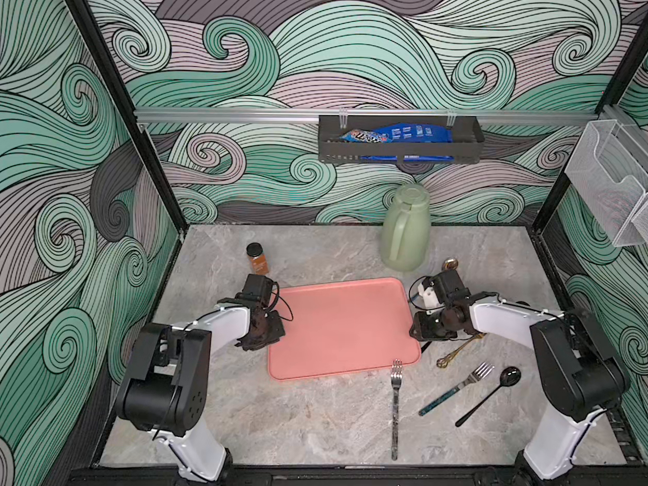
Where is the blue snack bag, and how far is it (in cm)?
(397, 133), 94.3 cm
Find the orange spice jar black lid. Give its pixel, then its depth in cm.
(254, 249), 104.0 cm
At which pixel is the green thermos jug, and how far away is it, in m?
(406, 225), 0.949 m
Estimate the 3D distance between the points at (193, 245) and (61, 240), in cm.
43.9
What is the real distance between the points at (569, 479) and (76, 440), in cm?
96.5
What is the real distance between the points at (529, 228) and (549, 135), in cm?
32.8
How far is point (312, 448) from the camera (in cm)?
80.6
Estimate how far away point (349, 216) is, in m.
1.26
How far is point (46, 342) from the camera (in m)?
0.71
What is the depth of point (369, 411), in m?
0.86
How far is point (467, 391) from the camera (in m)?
0.89
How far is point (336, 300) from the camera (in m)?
1.09
